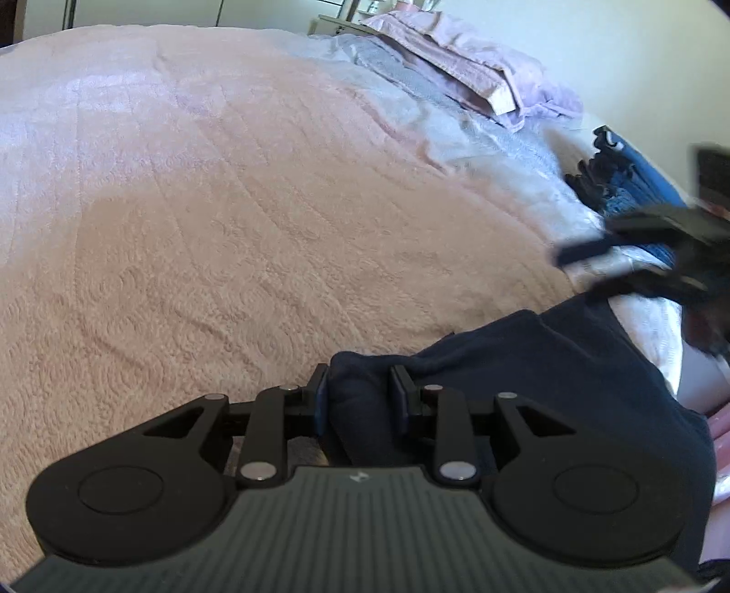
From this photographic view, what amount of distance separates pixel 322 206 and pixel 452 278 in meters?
0.115

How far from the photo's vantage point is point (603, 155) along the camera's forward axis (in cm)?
61.6

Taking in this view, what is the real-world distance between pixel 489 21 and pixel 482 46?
0.615 meters

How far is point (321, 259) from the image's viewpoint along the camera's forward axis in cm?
21.5

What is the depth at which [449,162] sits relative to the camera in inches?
19.04

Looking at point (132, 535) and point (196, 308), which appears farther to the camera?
point (196, 308)

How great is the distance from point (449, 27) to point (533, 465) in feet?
4.271

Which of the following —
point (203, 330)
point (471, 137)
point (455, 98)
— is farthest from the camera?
point (455, 98)

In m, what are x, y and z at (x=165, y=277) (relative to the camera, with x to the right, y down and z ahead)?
(-0.106, -0.008, 0.166)

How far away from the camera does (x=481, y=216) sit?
13.29 inches

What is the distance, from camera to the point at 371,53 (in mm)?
915

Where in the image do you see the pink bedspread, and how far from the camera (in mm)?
(228, 228), 211 mm

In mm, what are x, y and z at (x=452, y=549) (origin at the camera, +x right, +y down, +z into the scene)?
(15, 40, 40)

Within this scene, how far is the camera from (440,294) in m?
0.224

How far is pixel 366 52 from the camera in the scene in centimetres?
91.2

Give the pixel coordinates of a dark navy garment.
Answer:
[548,379]

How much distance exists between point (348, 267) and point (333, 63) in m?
0.776

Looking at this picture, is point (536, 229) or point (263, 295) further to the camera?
point (536, 229)

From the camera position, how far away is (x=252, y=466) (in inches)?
2.45
